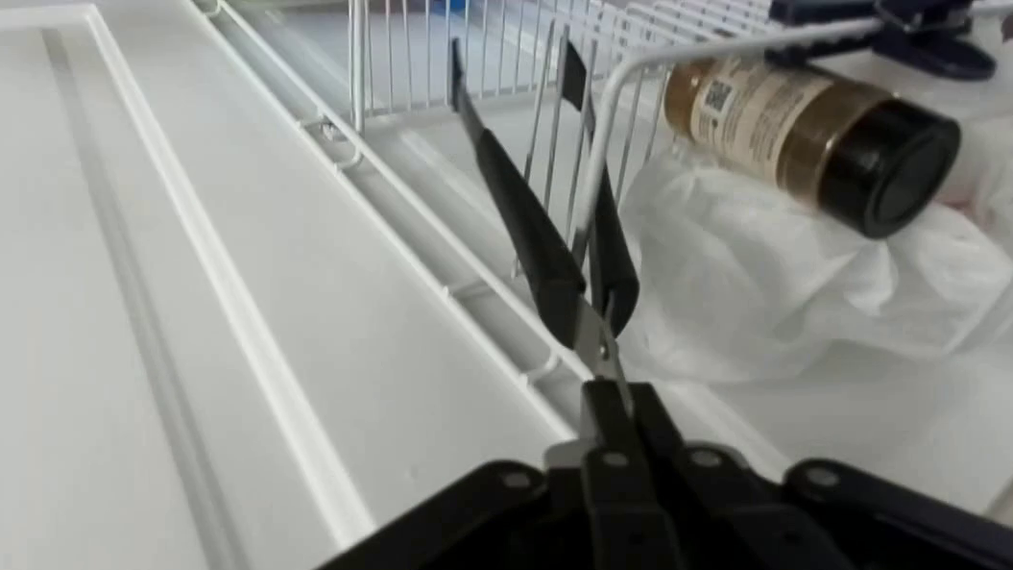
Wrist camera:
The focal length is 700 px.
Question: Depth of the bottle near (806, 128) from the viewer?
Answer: Maybe 24.6 centimeters.

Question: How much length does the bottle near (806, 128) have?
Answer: around 10.8 centimeters

